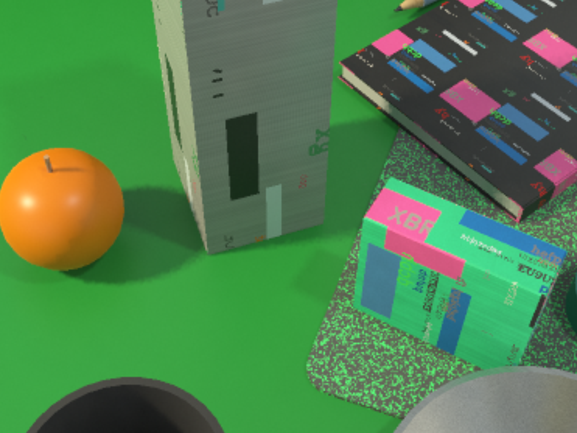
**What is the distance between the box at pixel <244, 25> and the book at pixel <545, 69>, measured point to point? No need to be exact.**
It's about 24cm.

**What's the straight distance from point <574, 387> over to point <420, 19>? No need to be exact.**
Roughly 26cm.

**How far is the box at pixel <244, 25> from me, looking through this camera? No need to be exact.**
That's 36cm.

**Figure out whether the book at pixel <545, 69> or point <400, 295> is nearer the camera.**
I'd say point <400, 295>.

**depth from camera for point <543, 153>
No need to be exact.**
I'd say 49cm.

